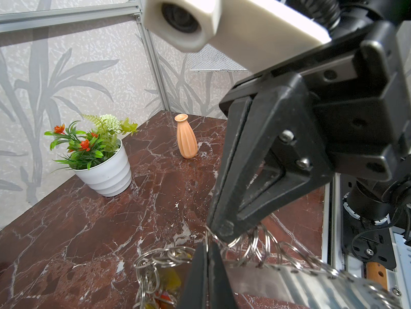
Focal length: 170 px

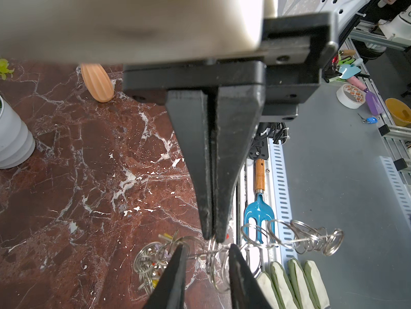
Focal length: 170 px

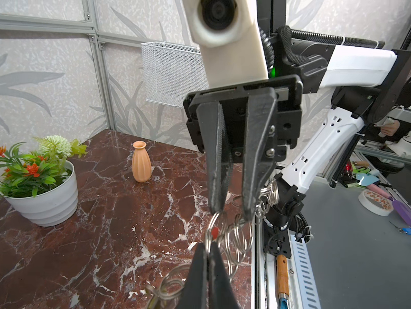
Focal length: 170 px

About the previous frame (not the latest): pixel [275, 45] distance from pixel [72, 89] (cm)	60.7
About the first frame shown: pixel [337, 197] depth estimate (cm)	37.4
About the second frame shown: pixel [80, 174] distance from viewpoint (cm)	40.1
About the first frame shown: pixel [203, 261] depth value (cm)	7.8
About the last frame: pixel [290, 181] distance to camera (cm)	42.4
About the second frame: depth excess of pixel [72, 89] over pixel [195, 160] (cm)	41.2
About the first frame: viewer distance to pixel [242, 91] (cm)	12.1
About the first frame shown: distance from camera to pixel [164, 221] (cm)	40.3
